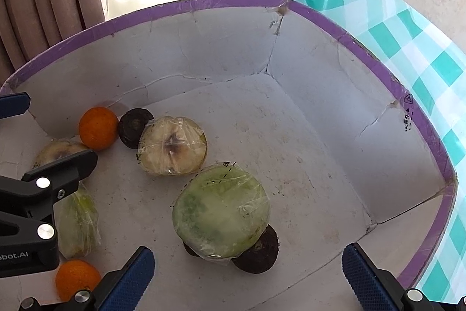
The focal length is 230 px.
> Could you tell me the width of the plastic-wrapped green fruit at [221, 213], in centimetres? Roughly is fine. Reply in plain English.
Best guess: 6 centimeters.
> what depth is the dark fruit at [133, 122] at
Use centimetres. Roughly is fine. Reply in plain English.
20 centimeters.
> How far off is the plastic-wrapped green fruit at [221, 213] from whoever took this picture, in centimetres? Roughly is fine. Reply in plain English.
Roughly 14 centimeters from the viewpoint.
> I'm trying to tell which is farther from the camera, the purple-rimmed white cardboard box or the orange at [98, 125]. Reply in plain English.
The purple-rimmed white cardboard box, by depth.
